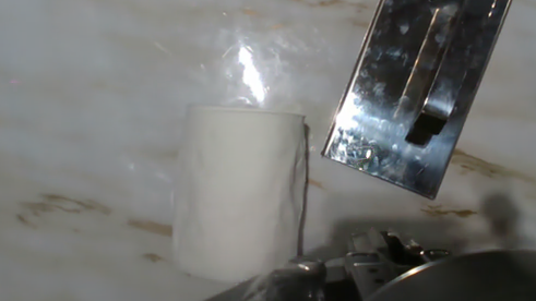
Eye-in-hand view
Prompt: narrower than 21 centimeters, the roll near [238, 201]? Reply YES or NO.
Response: YES

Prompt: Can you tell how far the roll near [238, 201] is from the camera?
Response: The camera is 12.3 inches from the roll near [238, 201].

